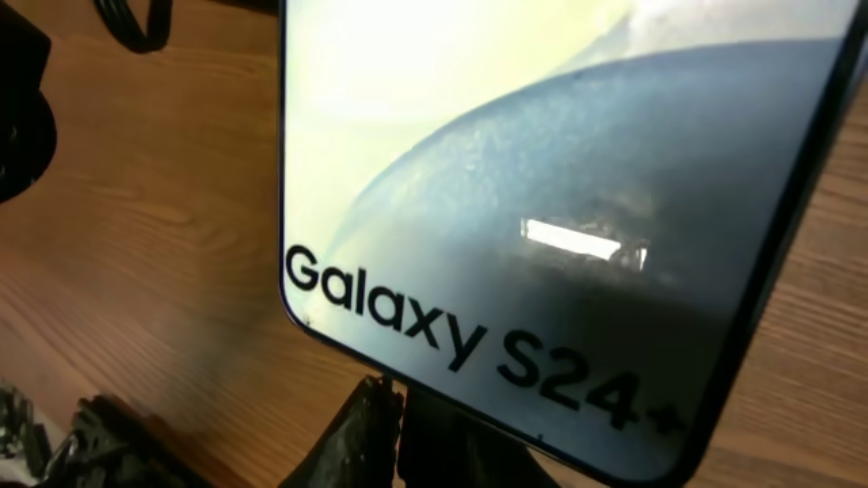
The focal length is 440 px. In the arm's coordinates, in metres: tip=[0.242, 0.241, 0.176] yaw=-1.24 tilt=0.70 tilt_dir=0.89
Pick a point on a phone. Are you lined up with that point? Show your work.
Phone: at (552, 153)
Where the gripper would land if it went straight down: (429, 403)
Gap right in the image ≈ 0.033 m
Gap up in the image ≈ 0.040 m
Image right, in the arm's axes = (cos(yaw), sin(yaw)) = (cos(-1.24), sin(-1.24)) = (0.325, -0.946)
Image up, in the arm's axes = (-sin(yaw), cos(yaw)) = (0.946, 0.325)
Move = gap right × image right + gap up × image up = 0.033 × (0.325, -0.946) + 0.040 × (0.946, 0.325) = (0.049, -0.018) m
Target = tip + move = (0.242, 0.241) + (0.049, -0.018) = (0.291, 0.223) m
Distance to move = √(0.049² + (-0.018)²) = 0.052 m
Lined up (within 0.02 m)? 0.052 ≥ 0.02, so no
